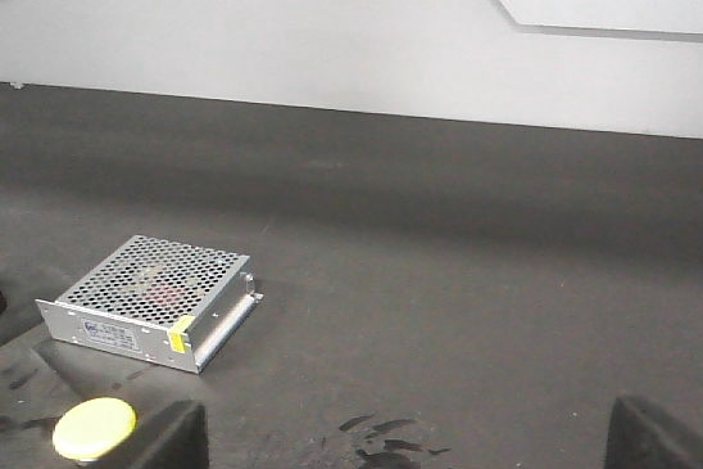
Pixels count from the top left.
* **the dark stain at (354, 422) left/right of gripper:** Left.
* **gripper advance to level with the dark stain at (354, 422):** 26.3 centimetres.
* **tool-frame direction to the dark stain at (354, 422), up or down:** Down.
